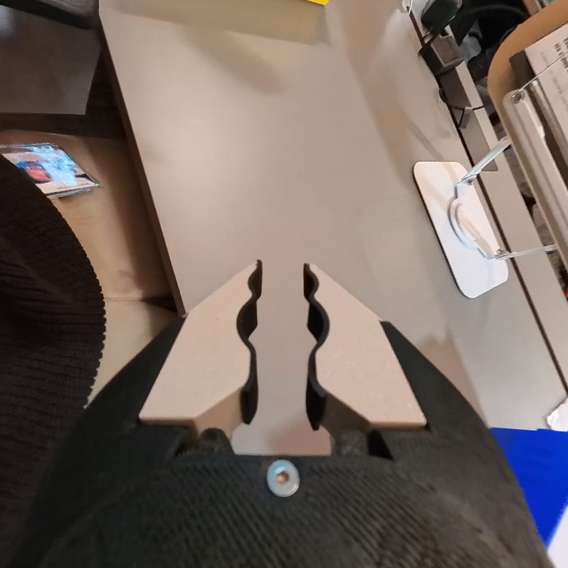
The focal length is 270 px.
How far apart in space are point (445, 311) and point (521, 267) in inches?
11.14

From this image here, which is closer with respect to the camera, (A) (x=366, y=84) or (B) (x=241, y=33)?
(B) (x=241, y=33)

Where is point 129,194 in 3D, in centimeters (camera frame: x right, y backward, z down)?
(-16.1, -28.7, -9.2)

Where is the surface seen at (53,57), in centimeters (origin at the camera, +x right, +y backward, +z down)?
(-49.5, -59.7, -48.3)

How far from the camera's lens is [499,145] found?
364mm

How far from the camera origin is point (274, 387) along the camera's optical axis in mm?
235

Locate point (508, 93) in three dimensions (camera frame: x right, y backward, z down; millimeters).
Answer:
(250, -310, -212)

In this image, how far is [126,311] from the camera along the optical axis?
0.258 m

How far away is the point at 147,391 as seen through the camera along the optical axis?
6.9 centimetres

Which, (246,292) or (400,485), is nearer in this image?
(400,485)

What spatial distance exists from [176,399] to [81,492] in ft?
0.074

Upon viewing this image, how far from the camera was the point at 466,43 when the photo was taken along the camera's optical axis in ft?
6.742

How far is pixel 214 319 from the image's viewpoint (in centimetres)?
9.3

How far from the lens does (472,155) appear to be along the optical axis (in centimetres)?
54.6

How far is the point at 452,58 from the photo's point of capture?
563 millimetres

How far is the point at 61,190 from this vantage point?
25.5 cm

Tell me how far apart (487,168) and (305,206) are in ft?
1.619

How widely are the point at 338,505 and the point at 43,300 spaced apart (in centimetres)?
21.7

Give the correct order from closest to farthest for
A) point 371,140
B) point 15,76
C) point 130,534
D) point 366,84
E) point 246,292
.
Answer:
point 130,534 < point 246,292 < point 371,140 < point 366,84 < point 15,76

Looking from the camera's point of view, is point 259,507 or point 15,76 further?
point 15,76

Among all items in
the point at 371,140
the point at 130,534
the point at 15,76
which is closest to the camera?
the point at 130,534

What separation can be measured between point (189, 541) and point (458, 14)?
8.252 feet

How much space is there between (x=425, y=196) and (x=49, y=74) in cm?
82.8
